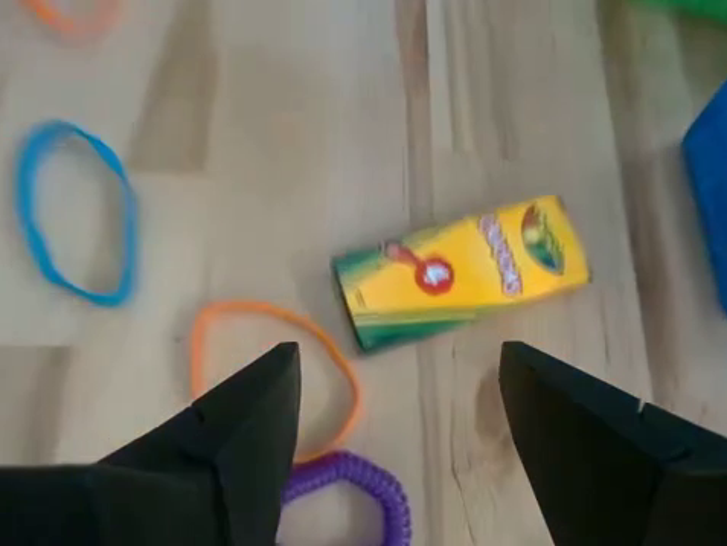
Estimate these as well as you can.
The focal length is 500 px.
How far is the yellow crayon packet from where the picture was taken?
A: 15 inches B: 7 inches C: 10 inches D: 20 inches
B
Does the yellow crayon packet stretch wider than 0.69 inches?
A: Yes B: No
A
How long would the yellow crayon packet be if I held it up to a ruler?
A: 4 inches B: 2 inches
A
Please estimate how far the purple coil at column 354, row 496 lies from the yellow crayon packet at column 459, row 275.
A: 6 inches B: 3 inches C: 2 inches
B
